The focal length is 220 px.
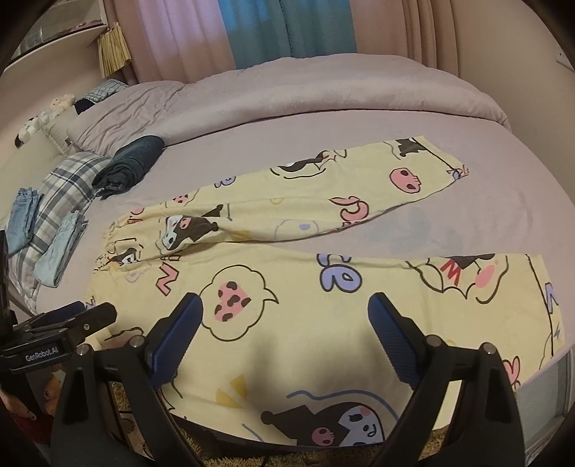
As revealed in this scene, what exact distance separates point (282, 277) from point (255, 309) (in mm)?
43

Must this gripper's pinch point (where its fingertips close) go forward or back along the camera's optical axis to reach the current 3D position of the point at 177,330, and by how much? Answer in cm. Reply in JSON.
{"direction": "back", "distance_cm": 4.8}

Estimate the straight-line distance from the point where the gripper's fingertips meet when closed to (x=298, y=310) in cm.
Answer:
7.6

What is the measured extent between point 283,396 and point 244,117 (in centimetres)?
63.2

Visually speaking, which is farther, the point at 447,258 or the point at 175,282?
the point at 175,282

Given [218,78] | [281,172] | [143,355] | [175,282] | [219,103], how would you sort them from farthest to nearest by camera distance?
[218,78]
[219,103]
[281,172]
[175,282]
[143,355]

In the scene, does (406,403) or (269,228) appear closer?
(406,403)

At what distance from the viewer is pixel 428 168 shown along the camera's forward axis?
0.984ft

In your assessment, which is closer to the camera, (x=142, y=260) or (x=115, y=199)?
(x=142, y=260)

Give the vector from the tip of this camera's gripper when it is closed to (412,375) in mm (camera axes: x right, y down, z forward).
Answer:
(45, 16, -70)

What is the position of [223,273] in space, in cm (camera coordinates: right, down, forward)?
(-7.3, 4.4, 24.0)

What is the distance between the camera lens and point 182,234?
0.846 ft

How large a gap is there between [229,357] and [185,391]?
0.061 m

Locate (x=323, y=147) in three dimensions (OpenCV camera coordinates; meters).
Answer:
(0.072, -0.174, 0.412)

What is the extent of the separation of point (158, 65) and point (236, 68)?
583 millimetres

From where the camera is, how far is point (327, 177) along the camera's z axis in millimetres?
322

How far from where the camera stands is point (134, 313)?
0.737 ft

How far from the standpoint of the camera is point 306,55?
2.995 feet

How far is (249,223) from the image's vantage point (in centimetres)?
26.5

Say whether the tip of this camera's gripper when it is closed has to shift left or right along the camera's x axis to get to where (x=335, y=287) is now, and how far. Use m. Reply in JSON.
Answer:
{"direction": "right", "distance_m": 0.045}

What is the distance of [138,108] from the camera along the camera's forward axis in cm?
76.1

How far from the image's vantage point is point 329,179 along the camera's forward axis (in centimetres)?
31.8

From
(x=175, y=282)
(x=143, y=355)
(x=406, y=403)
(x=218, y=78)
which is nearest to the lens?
(x=143, y=355)

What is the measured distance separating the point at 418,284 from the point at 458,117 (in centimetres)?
58.8

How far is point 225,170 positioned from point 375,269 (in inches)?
13.68

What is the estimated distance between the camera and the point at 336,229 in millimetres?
247

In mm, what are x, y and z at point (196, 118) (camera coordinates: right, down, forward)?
(-280, -357, 570)
